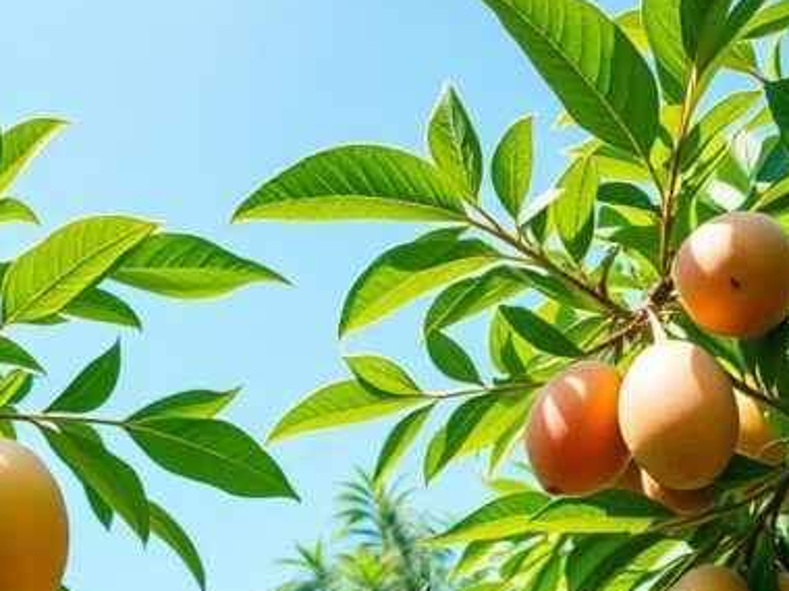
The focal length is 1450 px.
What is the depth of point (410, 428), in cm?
75.7
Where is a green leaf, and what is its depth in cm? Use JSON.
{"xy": [358, 187], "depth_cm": 65.6}
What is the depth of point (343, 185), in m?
0.653
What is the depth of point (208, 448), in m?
0.652
